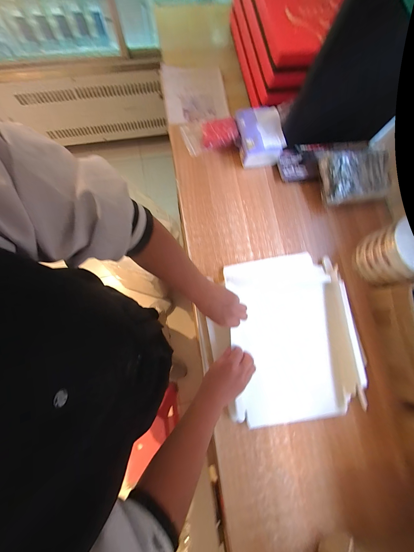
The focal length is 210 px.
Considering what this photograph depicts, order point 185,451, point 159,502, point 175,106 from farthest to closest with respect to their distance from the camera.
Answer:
point 175,106, point 185,451, point 159,502

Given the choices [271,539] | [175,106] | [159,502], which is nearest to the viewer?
[159,502]

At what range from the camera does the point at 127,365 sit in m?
0.381

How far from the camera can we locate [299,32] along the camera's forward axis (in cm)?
58.6

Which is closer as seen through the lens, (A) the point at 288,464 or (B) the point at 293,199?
(A) the point at 288,464

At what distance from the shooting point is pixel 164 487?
27.5 cm

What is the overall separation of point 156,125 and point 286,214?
48.22 inches

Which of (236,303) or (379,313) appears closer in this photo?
(236,303)

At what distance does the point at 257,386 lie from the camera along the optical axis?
1.605 ft

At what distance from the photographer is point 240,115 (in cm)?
56.1

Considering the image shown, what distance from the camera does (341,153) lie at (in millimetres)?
540

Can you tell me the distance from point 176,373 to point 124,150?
1.453 m

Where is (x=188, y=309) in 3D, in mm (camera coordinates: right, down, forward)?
(-111, 204, 1269)

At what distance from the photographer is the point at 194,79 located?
2.396 feet

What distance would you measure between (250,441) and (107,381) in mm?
343

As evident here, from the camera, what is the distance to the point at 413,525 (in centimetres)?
40.8

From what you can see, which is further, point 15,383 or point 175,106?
point 175,106

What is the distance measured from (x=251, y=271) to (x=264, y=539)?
56.1cm

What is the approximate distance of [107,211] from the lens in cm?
22.0

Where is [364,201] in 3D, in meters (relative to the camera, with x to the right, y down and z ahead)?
(0.427, -0.203, 0.574)

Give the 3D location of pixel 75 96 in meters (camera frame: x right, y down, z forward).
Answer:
(-0.656, -0.896, 1.051)

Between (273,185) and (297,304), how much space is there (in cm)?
33.1

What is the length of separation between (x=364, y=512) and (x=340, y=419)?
15.7 centimetres
